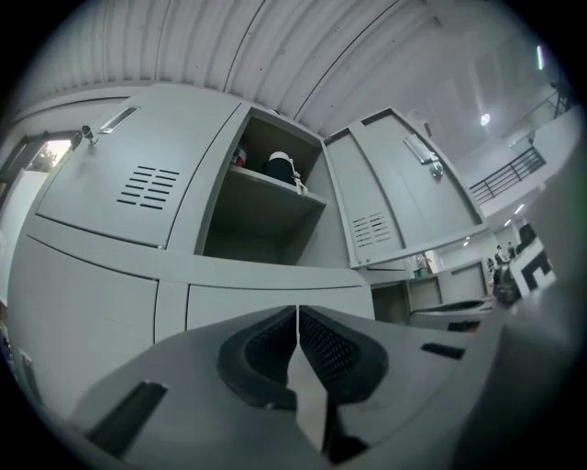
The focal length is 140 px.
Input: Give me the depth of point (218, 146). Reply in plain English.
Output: In this image, the depth of point (218, 146) is roughly 7.4 inches.
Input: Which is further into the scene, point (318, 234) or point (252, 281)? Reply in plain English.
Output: Of point (318, 234) and point (252, 281), the more distant from the viewpoint is point (318, 234).
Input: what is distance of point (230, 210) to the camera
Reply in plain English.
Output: The depth at point (230, 210) is 14.8 inches.
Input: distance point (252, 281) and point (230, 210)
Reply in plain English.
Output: The direct distance between point (252, 281) and point (230, 210) works out to 11.8 inches.
